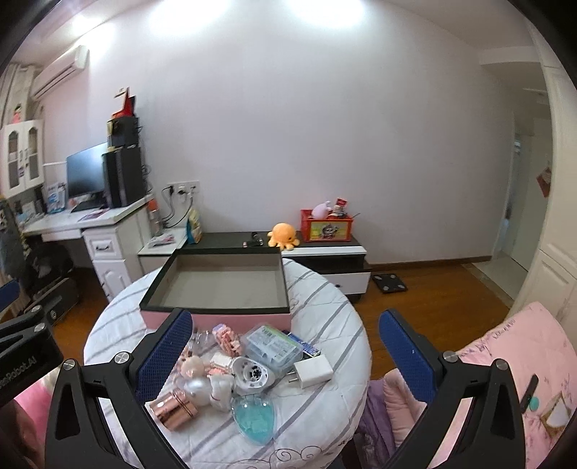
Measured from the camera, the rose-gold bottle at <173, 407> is 0.197 meters away.
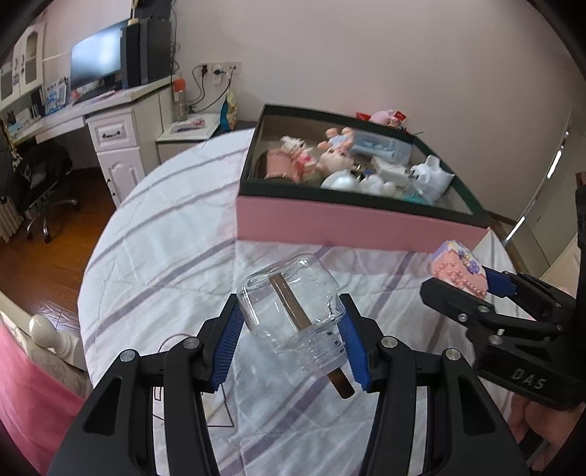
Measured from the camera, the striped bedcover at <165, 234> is 0.180 meters away.
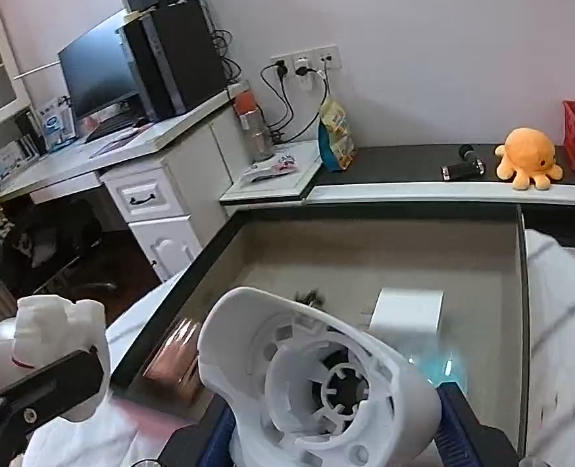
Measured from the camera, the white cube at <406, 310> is 0.281 meters away.
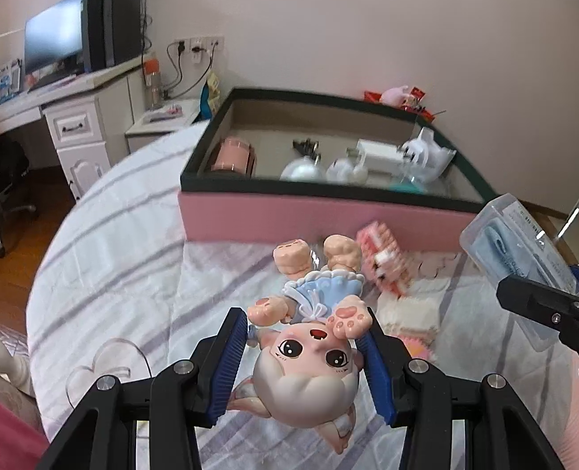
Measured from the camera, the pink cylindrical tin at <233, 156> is 0.218 meters away.
